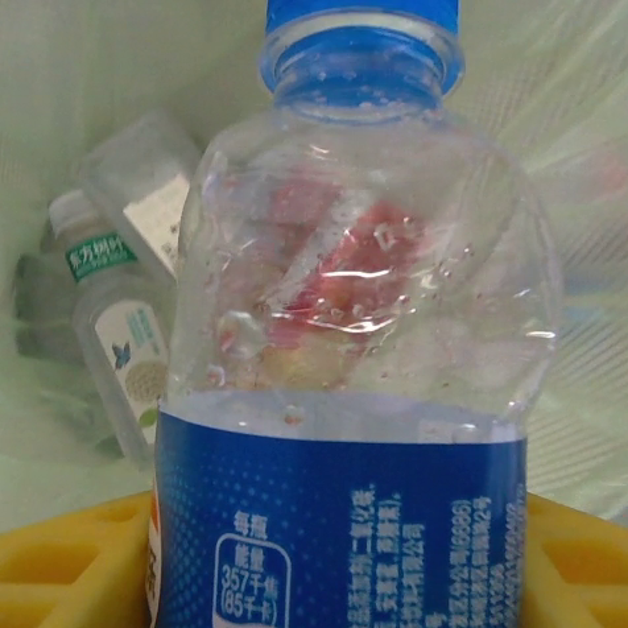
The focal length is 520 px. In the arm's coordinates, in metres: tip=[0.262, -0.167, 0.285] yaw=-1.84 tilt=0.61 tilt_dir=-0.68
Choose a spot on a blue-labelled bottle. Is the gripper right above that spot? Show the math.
Blue-labelled bottle: at (346, 331)
Where the gripper would land: (312, 478)
Offset right in the picture ≈ -0.006 m (measured parallel to the ground, though from here the point appears right of the landing spot)
Offset up in the picture ≈ 0.027 m
Picture right, in the arm's axes = (cos(yaw), sin(yaw)) = (cos(-1.84), sin(-1.84)) = (-0.266, -0.964)
Picture up, in the arm's axes = (-sin(yaw), cos(yaw)) = (0.964, -0.266)
Move = offset right × picture right + offset up × picture up = -0.006 × (-0.266, -0.964) + 0.027 × (0.964, -0.266) = (0.028, -0.001) m
Target = tip + move = (0.262, -0.167) + (0.028, -0.001) = (0.290, -0.168) m
Distance to move = √(0.028² + (-0.001)²) = 0.028 m
Lined up (within 0.02 m)? 0.028 ≥ 0.02, so no
